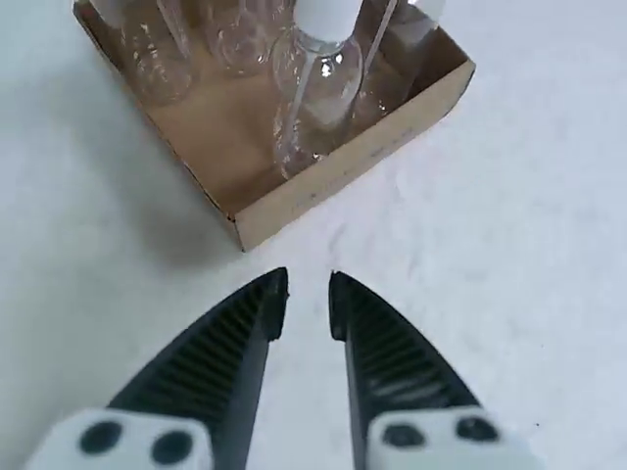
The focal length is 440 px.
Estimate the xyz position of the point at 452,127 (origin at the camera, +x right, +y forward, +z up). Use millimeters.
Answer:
(90, 307, 75)

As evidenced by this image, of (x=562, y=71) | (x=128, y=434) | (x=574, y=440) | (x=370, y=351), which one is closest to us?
(x=128, y=434)

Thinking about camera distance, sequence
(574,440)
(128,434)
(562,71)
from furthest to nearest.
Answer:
(562,71) > (574,440) > (128,434)

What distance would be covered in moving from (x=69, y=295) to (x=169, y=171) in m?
0.093

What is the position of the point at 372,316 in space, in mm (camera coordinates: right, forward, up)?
(13, 115, -21)

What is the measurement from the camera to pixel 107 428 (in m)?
0.076

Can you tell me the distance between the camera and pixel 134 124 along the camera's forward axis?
0.293m

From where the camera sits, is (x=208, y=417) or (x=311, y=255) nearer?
(x=208, y=417)

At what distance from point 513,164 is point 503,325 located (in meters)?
0.110

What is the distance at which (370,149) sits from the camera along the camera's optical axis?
0.845ft

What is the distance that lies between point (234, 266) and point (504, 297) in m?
0.162

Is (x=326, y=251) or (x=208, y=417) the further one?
(x=326, y=251)

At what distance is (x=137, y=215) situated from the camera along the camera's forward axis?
0.882 feet

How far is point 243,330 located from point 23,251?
0.213 metres

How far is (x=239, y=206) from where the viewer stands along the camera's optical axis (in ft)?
0.902

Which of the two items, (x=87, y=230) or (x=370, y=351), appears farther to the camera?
(x=87, y=230)

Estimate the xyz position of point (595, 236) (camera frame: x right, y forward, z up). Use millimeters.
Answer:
(174, 283, -1)

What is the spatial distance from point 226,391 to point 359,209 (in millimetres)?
200

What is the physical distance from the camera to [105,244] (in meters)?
0.261

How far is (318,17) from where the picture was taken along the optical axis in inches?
6.51

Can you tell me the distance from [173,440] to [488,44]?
1.151ft

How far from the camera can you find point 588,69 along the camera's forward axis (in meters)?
0.334

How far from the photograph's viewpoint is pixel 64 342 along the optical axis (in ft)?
0.788
